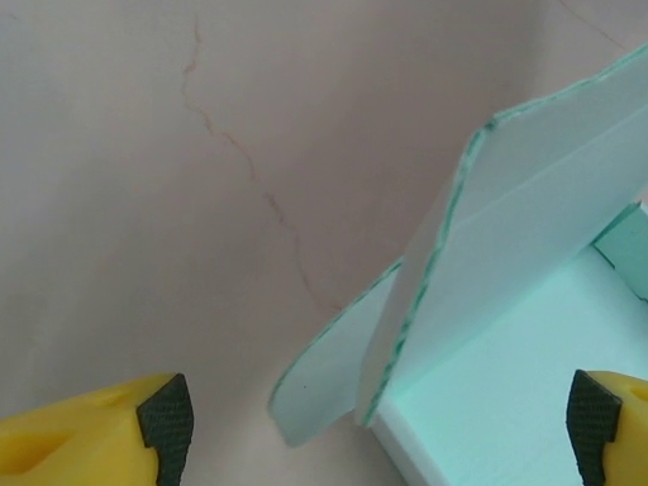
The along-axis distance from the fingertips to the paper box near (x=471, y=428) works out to 8 cm.
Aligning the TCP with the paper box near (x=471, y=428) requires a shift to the right.
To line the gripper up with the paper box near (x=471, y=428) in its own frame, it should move 4 cm to the right and 10 cm down.
